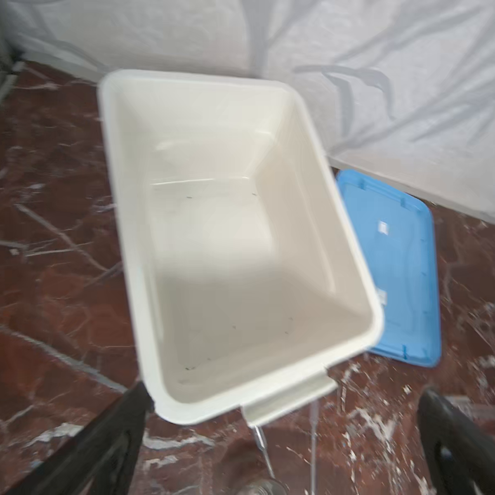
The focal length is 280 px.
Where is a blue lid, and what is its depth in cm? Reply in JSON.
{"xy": [390, 217], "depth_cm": 59.7}
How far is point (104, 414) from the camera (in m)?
0.079
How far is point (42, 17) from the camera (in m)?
0.425
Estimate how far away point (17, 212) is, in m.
0.365
